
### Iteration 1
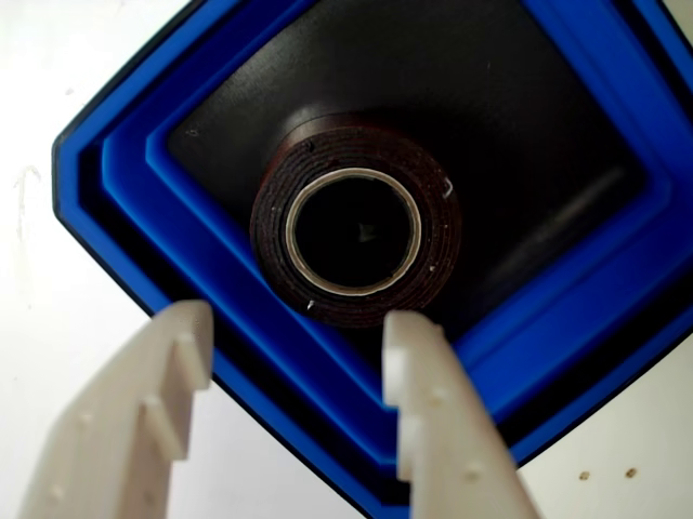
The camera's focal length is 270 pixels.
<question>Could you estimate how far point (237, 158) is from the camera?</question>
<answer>Roughly 0.164 meters from the viewpoint.</answer>
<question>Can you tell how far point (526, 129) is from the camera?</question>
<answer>0.158 meters from the camera.</answer>

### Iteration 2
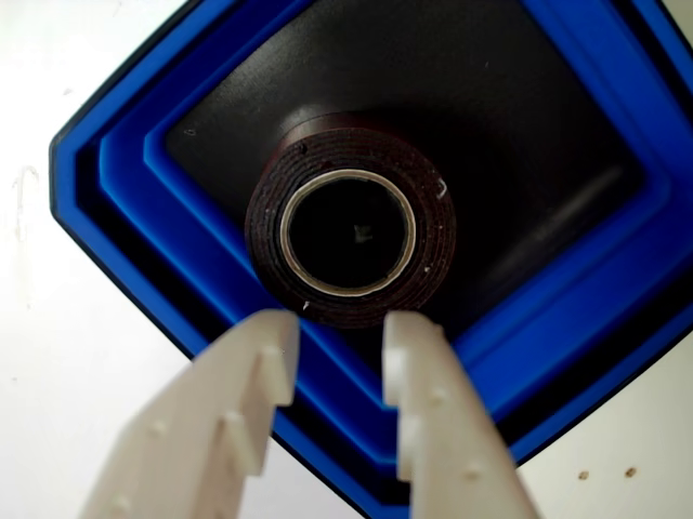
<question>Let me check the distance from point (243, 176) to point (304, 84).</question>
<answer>Just about 0.066 meters.</answer>
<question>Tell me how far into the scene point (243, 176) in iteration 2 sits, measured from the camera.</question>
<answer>I'd estimate 0.170 meters.</answer>
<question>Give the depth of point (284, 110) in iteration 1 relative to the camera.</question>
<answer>Maybe 0.157 meters.</answer>
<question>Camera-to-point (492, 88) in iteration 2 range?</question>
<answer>Roughly 0.154 meters from the viewpoint.</answer>
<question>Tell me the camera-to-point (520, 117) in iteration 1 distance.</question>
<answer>Roughly 0.156 meters.</answer>
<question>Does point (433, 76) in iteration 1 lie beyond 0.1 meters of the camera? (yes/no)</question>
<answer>Yes.</answer>
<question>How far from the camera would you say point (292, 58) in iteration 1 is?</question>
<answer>Around 0.150 meters.</answer>
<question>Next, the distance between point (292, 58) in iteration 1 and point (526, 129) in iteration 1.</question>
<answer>~0.144 meters</answer>
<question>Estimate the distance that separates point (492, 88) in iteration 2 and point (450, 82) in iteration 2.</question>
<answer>Looks like 0.025 meters.</answer>
